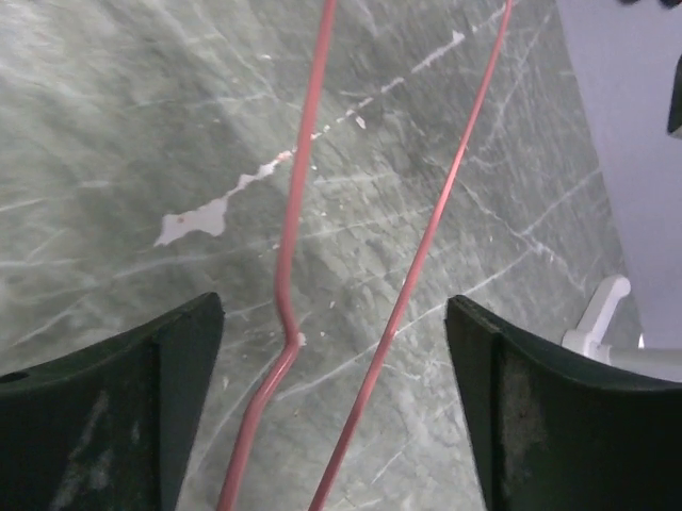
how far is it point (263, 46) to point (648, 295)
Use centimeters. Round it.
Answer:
Roughly 77 centimeters.
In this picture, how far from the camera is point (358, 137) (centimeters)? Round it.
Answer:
Roughly 27 centimeters.
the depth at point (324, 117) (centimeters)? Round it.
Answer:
Roughly 25 centimeters.
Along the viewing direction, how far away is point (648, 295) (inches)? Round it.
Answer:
Roughly 28 inches.
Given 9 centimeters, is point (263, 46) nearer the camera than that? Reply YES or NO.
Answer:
NO.
